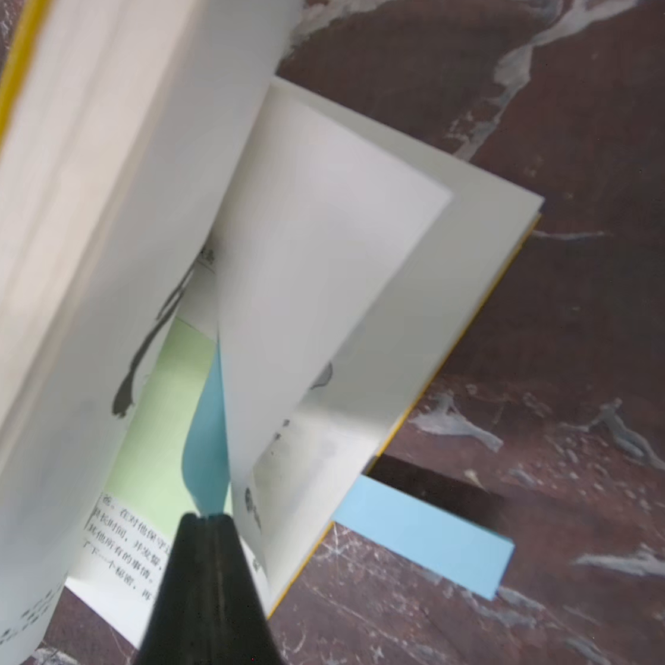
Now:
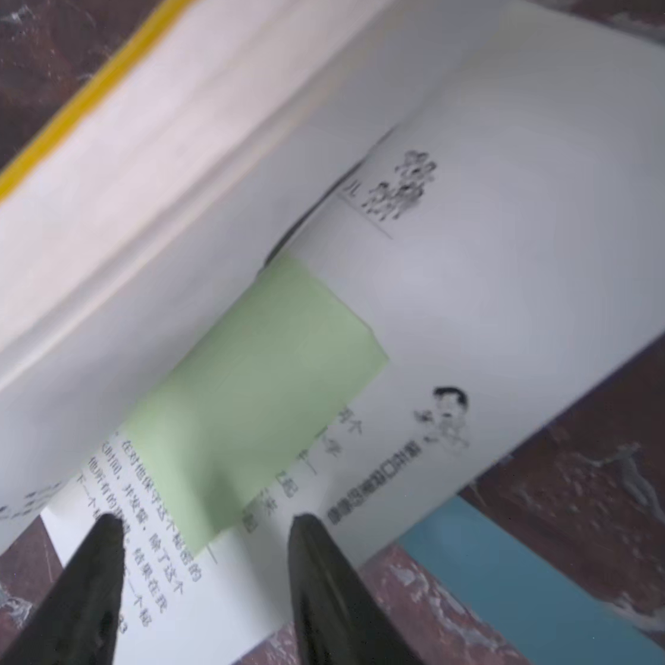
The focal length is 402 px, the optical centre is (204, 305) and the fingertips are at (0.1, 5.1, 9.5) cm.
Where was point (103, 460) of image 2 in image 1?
[108, 530]
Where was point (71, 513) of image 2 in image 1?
[96, 577]
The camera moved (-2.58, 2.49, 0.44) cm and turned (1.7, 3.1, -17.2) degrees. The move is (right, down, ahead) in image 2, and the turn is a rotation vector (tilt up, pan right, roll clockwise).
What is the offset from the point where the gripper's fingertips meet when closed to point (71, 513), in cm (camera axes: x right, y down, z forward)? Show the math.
Same point in image 1: (96, 577)
Lens distortion: small, but non-square pixels can throw off triangulation
Estimated depth ≈ 15.3 cm
Right of the camera ≈ -5.1 cm
Down from the camera ≈ 7.4 cm
From the fingertips = (right, down, depth) - fingertips = (-5.1, 7.4, 15.3) - (0.1, 5.1, 9.5) = (-5.2, 2.3, 5.8) cm
Would closing now pinch that exact spot? no
